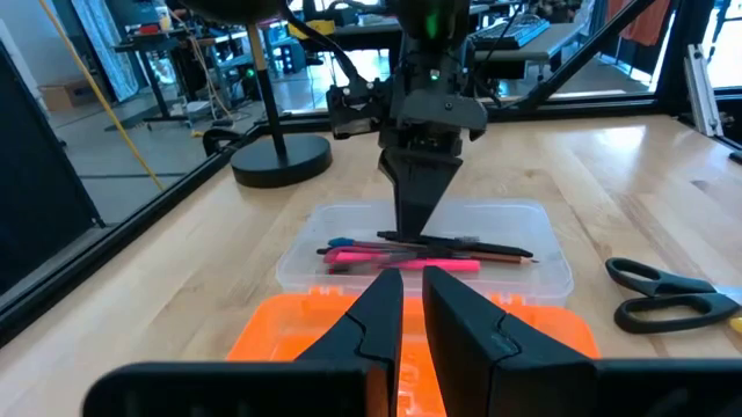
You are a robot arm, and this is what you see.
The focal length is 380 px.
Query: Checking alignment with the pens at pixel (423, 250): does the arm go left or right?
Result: right
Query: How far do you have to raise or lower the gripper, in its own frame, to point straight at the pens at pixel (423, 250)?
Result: down by 9.8 centimeters
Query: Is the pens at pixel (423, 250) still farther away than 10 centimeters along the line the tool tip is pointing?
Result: yes
